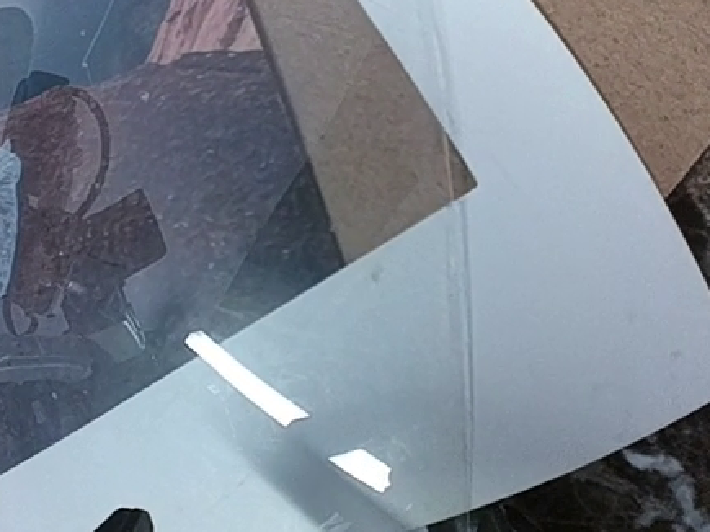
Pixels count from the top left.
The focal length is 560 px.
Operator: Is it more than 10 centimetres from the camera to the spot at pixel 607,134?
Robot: no
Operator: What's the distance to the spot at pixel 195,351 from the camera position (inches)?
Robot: 4.8 inches
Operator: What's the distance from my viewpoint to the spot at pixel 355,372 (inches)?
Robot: 4.1 inches
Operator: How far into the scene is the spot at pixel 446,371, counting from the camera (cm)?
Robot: 9.8 centimetres
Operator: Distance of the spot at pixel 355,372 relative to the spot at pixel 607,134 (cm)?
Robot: 6.2 centimetres
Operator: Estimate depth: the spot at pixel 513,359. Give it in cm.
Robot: 9.3 centimetres
